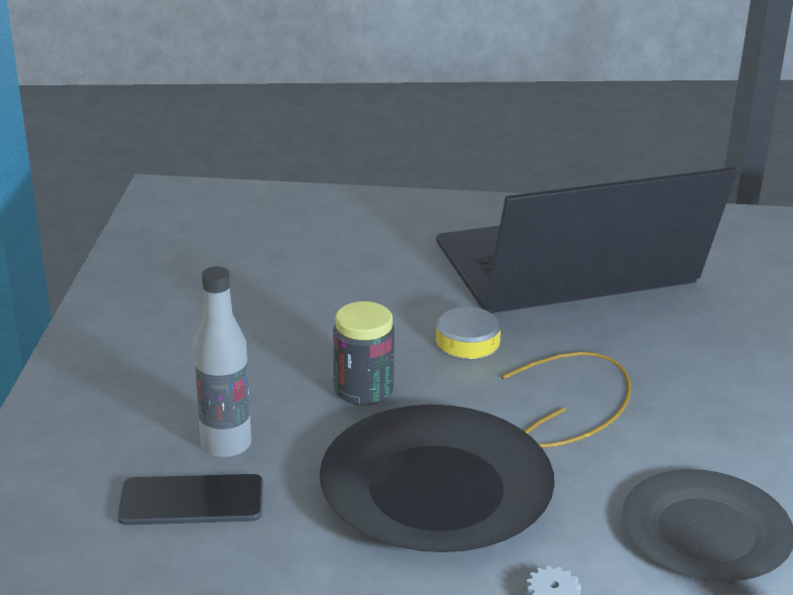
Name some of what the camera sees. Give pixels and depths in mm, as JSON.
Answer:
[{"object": "plate", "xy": [708, 525], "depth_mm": 1470}]

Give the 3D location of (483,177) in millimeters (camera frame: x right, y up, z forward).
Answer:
(277, 384, 4270)

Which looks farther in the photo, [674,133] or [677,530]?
[674,133]

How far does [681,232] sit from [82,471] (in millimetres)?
862

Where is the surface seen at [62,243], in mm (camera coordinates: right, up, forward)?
(-961, 156, 3852)

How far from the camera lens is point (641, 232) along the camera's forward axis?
181.9cm

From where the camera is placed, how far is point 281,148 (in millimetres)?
4434

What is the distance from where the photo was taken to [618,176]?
14.078 ft

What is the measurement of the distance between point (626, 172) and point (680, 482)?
2.893 meters

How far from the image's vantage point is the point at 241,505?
1.480m

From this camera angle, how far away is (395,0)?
15.690ft

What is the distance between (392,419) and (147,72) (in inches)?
138.70

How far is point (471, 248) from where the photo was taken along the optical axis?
1.985 m

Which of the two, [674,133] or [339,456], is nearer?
[339,456]

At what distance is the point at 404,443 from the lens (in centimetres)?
158.4

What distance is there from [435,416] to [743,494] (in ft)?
1.207

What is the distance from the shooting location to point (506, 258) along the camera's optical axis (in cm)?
177.8
